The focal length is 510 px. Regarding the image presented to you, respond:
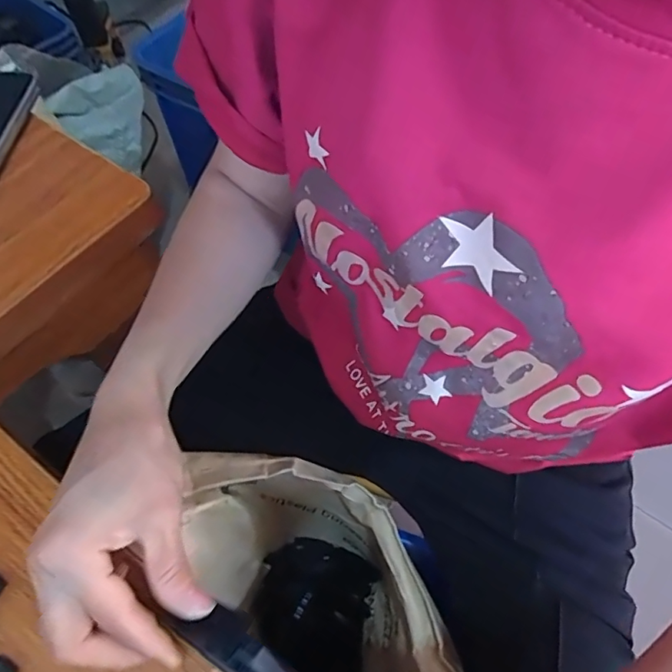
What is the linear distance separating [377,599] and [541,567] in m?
0.244

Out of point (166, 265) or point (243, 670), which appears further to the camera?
point (166, 265)

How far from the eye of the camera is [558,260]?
0.193m

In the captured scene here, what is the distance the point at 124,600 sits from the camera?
0.224 meters

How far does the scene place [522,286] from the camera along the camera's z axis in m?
0.209

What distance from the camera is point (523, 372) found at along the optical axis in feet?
0.847

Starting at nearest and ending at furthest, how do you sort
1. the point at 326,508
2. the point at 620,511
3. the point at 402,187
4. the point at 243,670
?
the point at 402,187, the point at 243,670, the point at 620,511, the point at 326,508

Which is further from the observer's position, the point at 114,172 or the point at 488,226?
the point at 114,172

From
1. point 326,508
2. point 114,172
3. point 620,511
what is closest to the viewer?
point 620,511

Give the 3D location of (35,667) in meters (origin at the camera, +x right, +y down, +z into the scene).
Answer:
(-0.153, 0.169, 0.255)

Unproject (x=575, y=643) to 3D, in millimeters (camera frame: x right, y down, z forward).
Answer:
(179, 230, 354)

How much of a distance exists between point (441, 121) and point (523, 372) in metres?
0.132

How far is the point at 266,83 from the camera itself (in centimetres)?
25.5

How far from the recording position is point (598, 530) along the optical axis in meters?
0.383

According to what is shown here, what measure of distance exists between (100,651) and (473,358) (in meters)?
0.232

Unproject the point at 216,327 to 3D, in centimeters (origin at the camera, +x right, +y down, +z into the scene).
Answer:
(-7.8, -0.5, 33.7)

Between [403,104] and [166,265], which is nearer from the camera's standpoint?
[403,104]

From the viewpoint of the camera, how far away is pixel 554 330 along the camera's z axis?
0.214 meters

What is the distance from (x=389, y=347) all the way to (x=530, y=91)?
0.585 feet

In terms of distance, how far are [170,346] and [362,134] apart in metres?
0.157

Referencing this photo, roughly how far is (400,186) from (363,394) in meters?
0.190

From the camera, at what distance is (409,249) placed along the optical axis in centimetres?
23.6

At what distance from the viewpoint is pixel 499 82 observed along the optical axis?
0.174m
